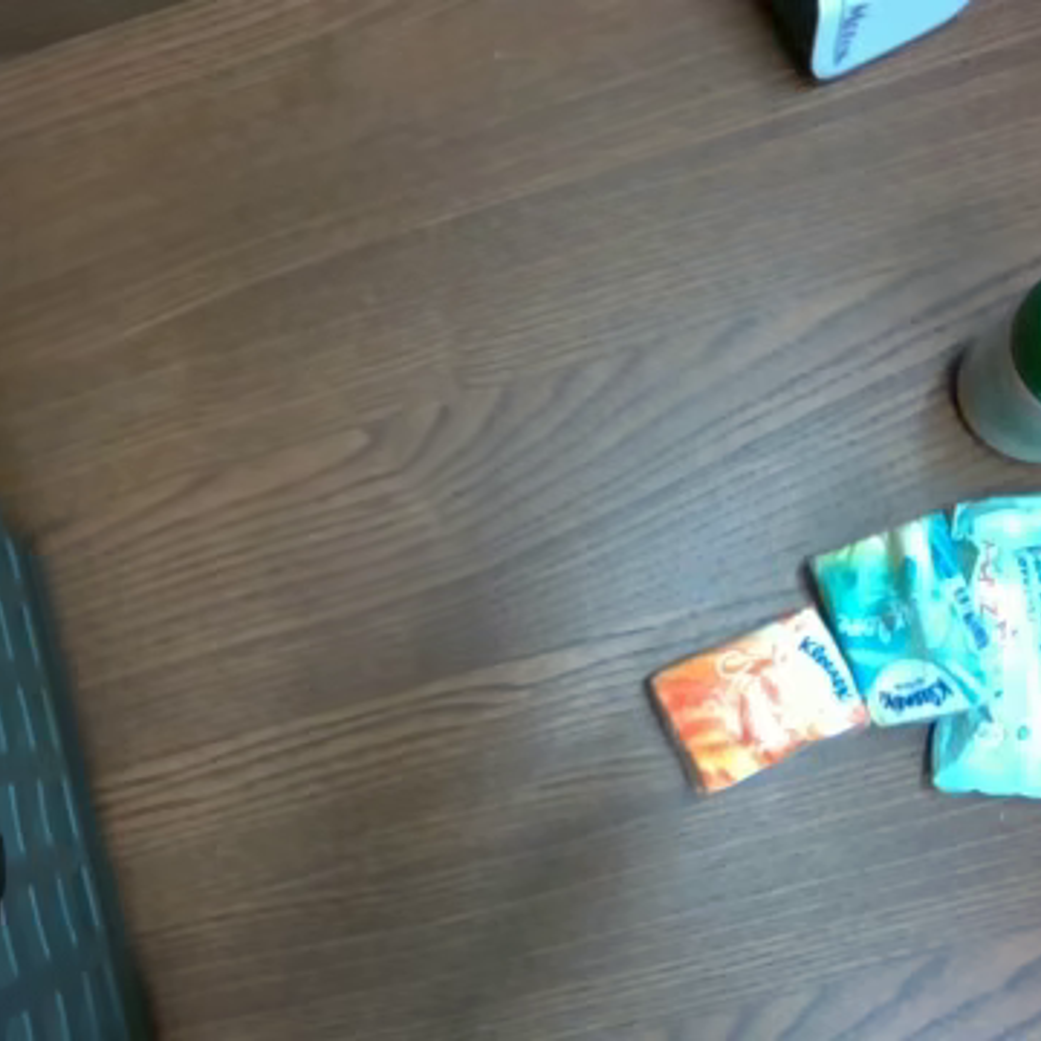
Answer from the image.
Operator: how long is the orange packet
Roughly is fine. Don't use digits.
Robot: Seventy-two millimetres
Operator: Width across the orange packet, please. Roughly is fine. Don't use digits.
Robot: Forty-eight millimetres
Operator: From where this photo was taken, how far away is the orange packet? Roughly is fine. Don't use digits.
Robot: Three hundred seventy-four millimetres
